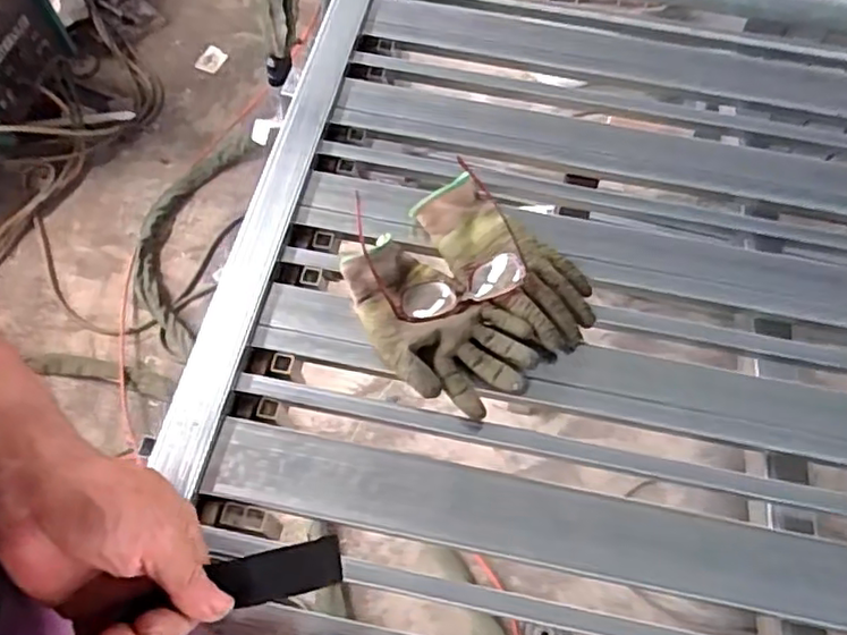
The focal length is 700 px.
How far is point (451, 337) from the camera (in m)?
0.738
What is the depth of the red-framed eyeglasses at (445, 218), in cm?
78.8
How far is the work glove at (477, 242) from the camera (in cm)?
78.7
